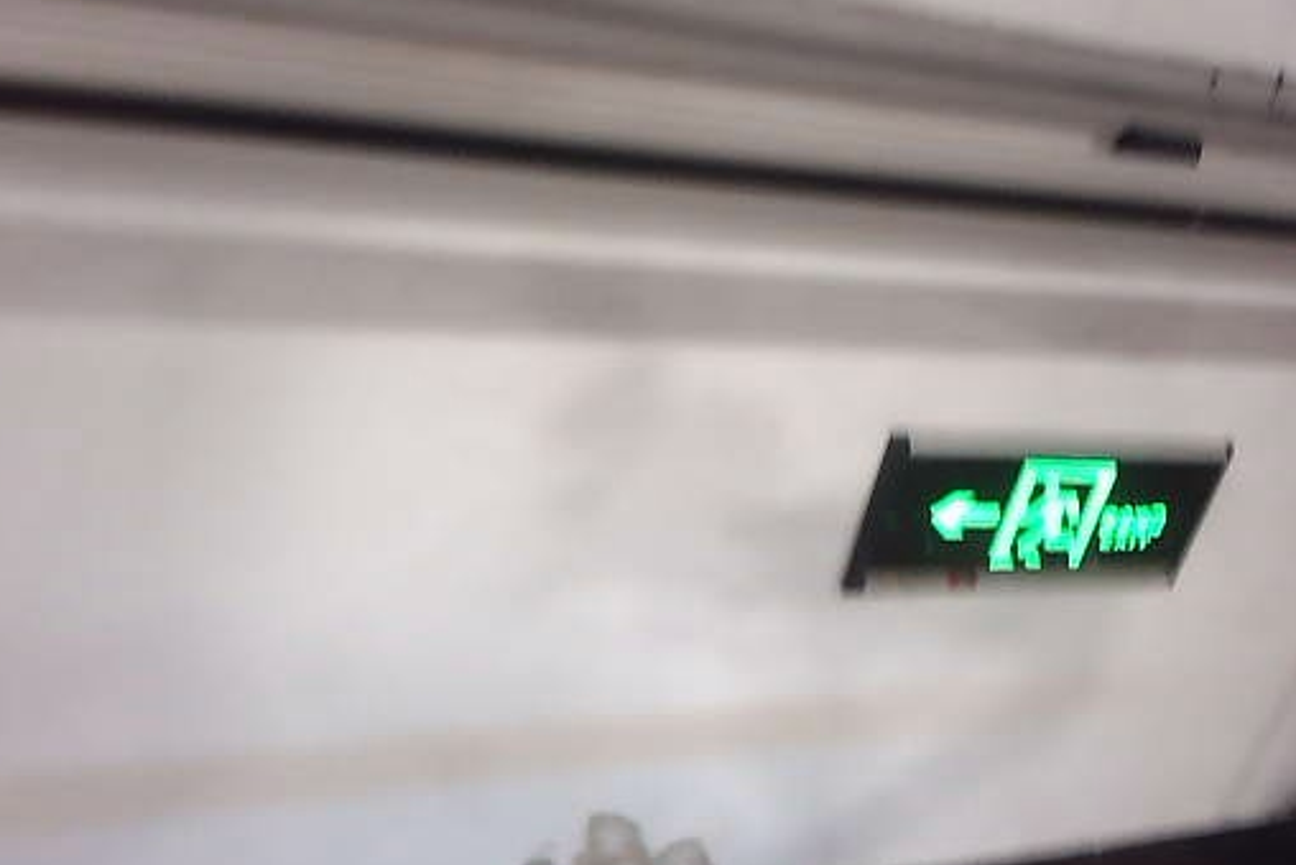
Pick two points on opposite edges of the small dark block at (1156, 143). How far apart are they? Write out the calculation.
Physical size: about 3.5 cm
Endpoints: (1114, 136), (1199, 150)
Size in the image = sqrt((1199 - 1114)^2 + (150 - 136)^2) = 86 px
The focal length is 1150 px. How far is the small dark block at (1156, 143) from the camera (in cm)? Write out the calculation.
Distance from the camera = focal length * physical size / size in the image = 1150 * 3.5 / 86 = 46.8 cm
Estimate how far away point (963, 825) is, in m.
1.307
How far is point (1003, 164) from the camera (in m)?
0.432
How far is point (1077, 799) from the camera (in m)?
1.360
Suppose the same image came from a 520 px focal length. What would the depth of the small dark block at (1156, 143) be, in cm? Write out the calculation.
Distance from the camera = focal length * physical size / size in the image = 520 * 3.5 / 86 = 21.2 cm
